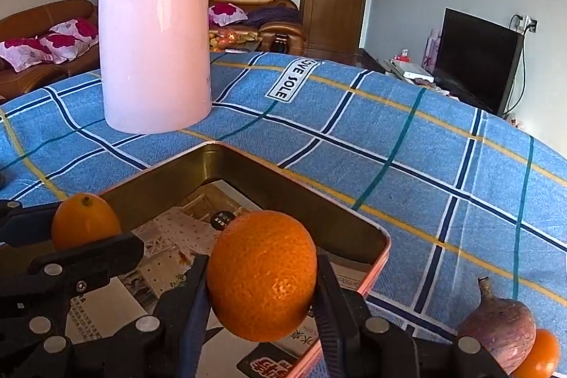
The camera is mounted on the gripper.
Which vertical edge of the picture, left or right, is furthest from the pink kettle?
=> right
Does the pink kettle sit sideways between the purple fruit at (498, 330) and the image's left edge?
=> yes
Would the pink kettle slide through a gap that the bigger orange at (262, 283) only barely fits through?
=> no
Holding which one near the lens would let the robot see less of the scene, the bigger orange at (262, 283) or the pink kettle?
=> the pink kettle
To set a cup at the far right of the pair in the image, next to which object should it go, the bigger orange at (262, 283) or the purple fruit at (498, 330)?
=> the purple fruit
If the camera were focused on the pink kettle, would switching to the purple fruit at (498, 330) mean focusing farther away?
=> no
